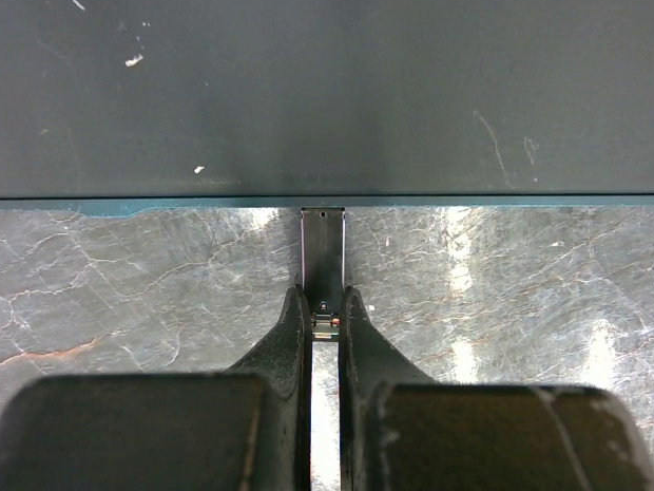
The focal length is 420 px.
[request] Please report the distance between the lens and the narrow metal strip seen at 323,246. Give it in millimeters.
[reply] roughly 138 millimeters
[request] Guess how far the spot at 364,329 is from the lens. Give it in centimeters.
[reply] roughly 10.2 centimeters
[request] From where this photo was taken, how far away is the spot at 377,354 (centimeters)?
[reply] roughly 8.8 centimeters
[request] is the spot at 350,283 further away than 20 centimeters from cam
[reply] no
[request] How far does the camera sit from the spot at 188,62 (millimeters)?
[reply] roughly 83 millimeters
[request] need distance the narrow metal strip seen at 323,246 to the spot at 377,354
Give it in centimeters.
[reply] roughly 5.7 centimeters
